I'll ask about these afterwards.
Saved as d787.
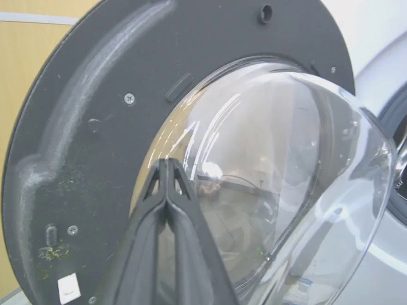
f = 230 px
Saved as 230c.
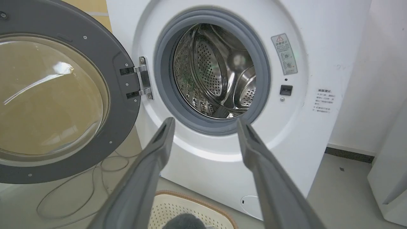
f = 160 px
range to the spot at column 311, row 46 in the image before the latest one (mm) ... 247
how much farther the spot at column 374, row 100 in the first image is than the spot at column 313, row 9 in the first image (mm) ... 167
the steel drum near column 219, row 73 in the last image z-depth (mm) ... 781
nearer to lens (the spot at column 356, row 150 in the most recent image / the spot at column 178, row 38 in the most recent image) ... spot at column 178, row 38 in the most recent image
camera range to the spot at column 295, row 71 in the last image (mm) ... 309
